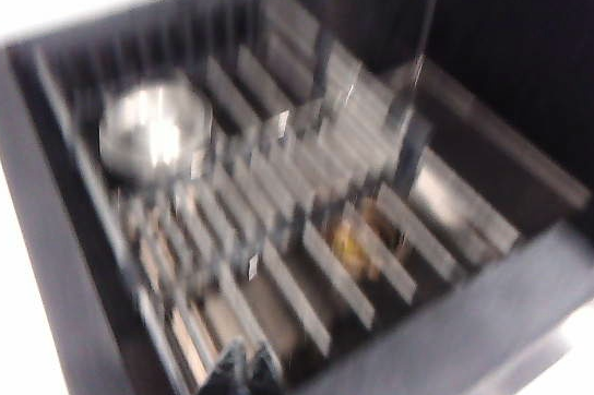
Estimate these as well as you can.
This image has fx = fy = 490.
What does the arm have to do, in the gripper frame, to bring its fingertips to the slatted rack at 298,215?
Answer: right 0.3 inches / down 4.9 inches / forward 8.8 inches
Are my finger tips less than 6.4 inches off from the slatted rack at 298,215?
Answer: no
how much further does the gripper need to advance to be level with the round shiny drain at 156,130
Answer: 11.1 inches
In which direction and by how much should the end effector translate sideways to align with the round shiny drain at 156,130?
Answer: left 4.0 inches
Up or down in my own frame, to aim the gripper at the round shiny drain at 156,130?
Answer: down
